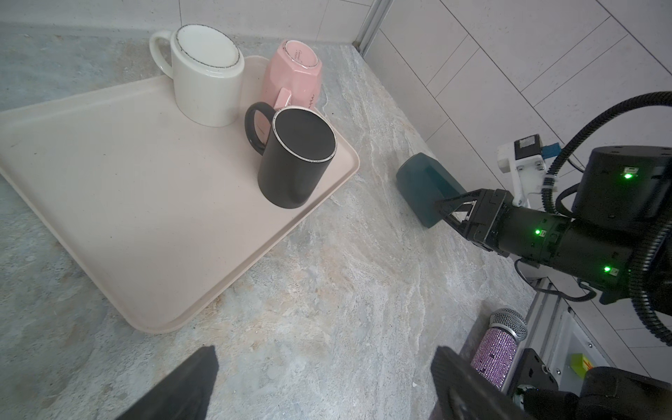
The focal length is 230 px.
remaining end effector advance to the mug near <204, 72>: 25.1 centimetres
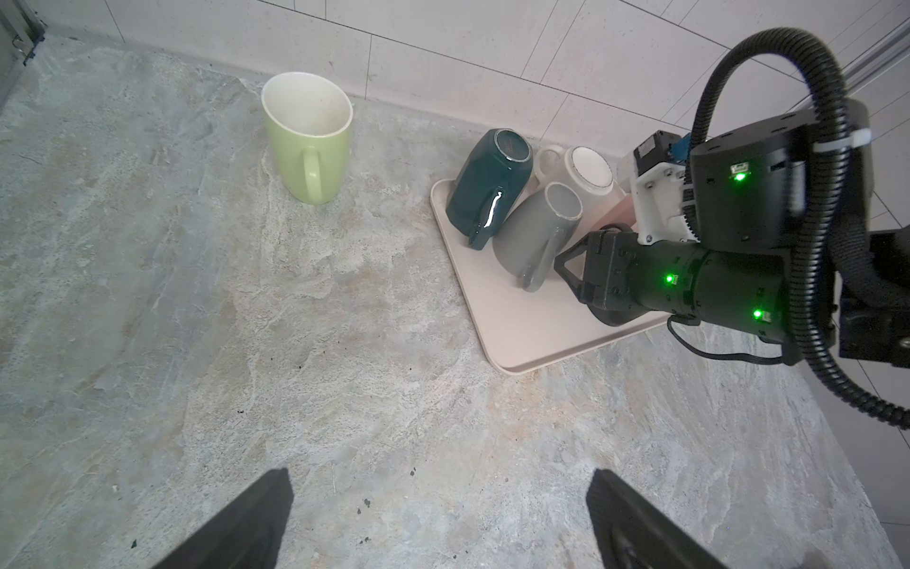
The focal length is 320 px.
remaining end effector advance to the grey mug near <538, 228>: 29.0 centimetres
